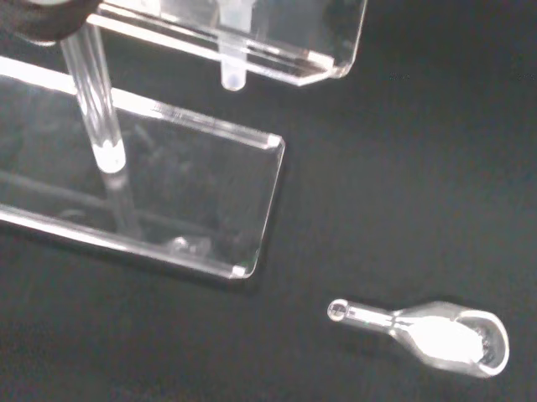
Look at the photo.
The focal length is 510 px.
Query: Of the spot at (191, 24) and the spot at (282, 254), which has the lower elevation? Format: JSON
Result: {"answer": "spot at (282, 254)"}
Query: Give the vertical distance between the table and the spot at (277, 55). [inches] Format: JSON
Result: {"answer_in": 7.0}
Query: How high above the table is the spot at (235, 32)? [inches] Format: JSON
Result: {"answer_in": 7.0}
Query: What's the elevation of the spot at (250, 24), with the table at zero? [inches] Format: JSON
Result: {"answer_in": 7.1}
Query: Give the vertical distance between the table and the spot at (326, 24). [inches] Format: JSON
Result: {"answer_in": 7.2}
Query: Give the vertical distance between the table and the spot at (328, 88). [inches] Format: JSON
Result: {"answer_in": 0.0}
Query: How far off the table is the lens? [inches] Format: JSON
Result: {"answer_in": 11.7}
